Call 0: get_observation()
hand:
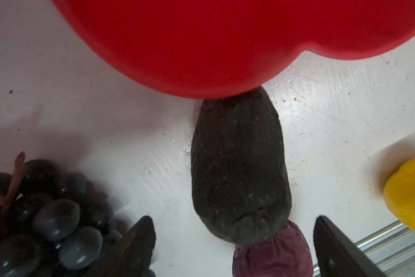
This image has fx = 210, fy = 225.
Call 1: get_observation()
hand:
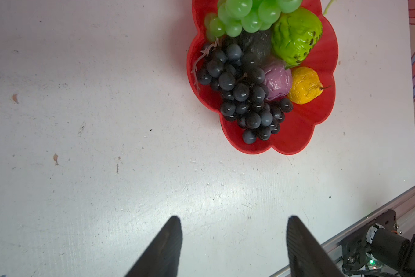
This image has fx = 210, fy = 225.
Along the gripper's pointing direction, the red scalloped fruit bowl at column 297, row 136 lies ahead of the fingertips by 19.9 cm.
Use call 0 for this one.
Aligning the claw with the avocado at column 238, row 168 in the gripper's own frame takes 0.3 cm to the right and 2.4 cm up.
